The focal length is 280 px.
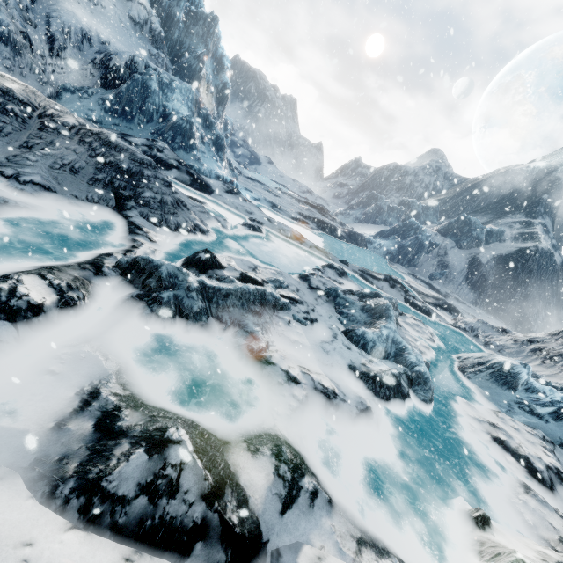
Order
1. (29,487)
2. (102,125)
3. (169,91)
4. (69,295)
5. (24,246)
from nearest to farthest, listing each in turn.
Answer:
(29,487)
(69,295)
(24,246)
(102,125)
(169,91)

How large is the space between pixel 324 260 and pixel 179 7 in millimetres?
34662

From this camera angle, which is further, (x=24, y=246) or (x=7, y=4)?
(x=7, y=4)

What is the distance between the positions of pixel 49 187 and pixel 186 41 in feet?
119

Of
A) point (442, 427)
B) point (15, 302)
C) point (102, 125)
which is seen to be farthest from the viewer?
point (102, 125)

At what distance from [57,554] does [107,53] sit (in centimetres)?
2640

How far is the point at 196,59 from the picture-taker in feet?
103

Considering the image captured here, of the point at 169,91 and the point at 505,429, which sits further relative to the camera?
the point at 169,91

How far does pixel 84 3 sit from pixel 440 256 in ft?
146

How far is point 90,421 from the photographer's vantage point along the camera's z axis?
2.98 metres

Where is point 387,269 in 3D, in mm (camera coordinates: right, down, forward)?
(10885, -1219, 28906)

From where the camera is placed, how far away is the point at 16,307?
3.63m

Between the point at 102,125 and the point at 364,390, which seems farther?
the point at 102,125

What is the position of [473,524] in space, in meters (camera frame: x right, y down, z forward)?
(3.06, 3.87, 4.48)

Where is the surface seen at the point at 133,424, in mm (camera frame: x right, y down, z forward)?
(-1564, 1509, 2971)

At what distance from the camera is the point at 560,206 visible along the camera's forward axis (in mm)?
47406

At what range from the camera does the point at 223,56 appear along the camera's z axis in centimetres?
3662

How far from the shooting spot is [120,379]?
3688 millimetres

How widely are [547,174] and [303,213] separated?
49.9 meters

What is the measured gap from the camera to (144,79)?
19.8 metres

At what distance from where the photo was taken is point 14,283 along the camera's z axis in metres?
3.81

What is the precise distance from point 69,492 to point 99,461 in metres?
0.28

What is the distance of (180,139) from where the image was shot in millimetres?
20016
